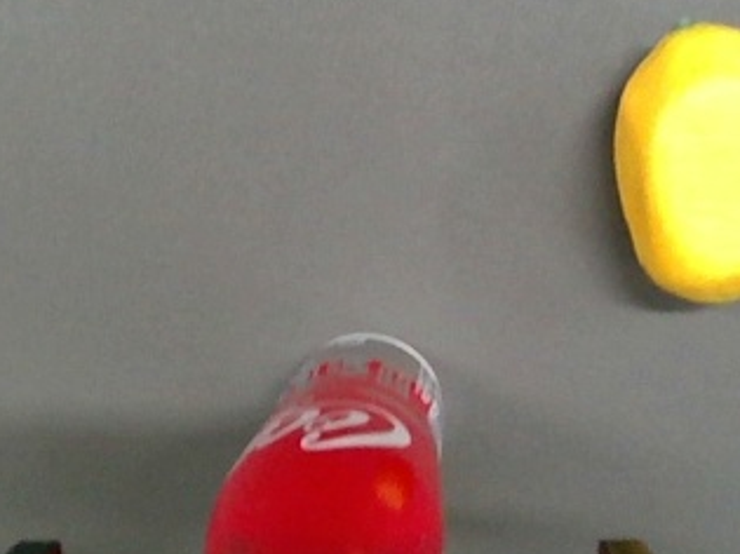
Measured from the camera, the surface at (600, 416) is 303 mm away.
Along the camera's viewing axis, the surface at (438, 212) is 297 mm out.
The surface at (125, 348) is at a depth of 309 mm.
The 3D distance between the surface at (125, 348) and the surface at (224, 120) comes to 84 mm.
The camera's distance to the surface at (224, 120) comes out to 296 mm.
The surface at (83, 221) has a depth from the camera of 304 mm.
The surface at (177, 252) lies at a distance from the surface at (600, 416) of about 151 mm.
